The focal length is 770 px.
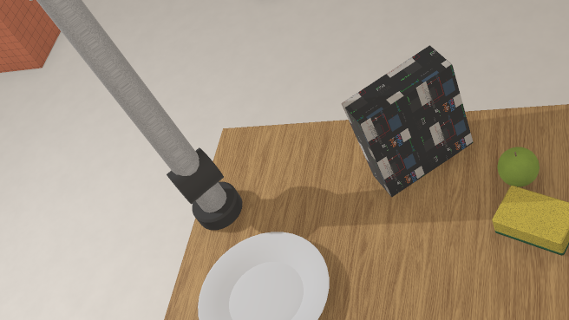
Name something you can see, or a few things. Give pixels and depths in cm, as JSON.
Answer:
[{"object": "sponge", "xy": [537, 219], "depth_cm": 117.0}, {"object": "plate", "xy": [263, 295], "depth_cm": 130.3}, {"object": "box", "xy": [409, 120], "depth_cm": 123.2}]

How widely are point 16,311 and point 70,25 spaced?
1435 mm

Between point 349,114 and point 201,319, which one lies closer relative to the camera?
point 349,114

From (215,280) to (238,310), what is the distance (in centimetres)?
7.3

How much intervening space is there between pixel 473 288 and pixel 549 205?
17.4cm

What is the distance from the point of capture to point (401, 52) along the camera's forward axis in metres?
2.420

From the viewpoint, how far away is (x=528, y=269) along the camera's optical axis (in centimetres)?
116.9

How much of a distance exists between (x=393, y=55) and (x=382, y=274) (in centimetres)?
129.7

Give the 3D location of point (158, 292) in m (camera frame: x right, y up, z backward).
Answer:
(-0.357, -0.376, -2.182)

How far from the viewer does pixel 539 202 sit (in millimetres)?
1187

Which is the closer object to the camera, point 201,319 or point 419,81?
point 419,81

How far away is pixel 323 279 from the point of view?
1.264m

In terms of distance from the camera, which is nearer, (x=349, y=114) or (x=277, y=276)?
(x=349, y=114)

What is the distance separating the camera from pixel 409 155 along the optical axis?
4.222 feet

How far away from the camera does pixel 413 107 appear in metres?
1.217

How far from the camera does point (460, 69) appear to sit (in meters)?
2.290

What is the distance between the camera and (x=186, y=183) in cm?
133.4

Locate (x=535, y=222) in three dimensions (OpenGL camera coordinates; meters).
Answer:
(0.383, -0.095, -1.169)
